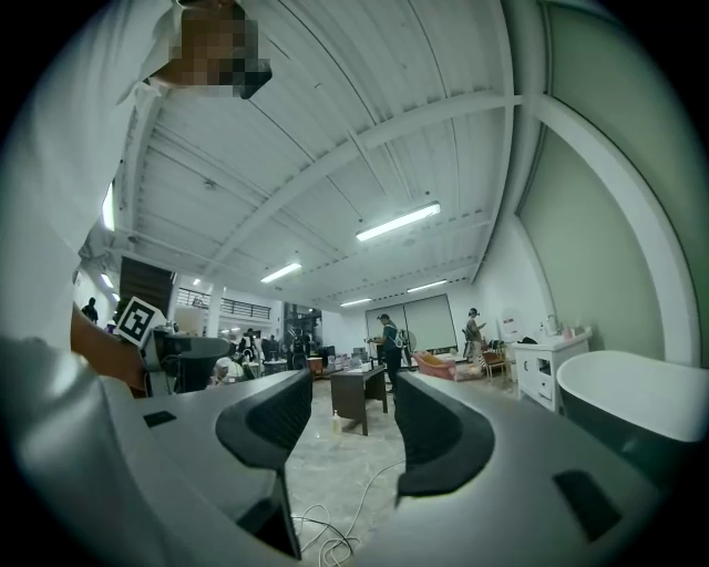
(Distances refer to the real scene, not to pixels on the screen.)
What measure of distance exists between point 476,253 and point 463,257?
37.0cm

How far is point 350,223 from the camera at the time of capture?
2548mm

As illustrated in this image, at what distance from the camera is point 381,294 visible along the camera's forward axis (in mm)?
5643

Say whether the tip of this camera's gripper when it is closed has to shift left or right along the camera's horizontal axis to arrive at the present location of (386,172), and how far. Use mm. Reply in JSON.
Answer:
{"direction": "right", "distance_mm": 394}

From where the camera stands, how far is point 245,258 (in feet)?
10.220

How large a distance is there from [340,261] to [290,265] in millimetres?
1140

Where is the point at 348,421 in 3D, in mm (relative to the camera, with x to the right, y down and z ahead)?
(-73, 1997, 2036)

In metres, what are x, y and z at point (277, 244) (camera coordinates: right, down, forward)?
(-1.384, -0.738, 2.850)

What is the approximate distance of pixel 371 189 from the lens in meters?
1.971

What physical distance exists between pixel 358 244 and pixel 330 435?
3.063 meters

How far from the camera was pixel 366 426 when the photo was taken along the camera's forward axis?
64.54 inches

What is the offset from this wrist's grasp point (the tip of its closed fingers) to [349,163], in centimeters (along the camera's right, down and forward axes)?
(-3.6, -139.3, 150.1)

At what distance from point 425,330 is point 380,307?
1856mm

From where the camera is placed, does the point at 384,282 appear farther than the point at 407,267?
Yes

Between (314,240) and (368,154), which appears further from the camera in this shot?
(314,240)

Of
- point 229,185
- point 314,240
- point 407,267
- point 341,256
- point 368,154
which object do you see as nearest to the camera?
point 368,154

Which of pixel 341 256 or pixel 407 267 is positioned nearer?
pixel 341 256

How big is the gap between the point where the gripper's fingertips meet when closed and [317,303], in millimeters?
5467

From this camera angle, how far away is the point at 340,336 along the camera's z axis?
5.741 meters

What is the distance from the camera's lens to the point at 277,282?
4428mm

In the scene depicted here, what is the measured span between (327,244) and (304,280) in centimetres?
181.3

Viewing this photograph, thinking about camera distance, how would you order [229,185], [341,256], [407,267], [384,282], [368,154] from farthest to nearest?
1. [384,282]
2. [407,267]
3. [341,256]
4. [229,185]
5. [368,154]

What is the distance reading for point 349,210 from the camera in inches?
90.29

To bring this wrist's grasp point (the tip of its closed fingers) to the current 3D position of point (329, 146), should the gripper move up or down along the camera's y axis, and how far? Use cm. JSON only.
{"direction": "up", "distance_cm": 145.0}

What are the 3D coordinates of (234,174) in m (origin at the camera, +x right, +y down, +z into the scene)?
(-1.369, -1.269, 1.471)

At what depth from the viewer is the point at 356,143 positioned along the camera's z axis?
120.5 centimetres

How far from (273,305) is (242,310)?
3.825ft
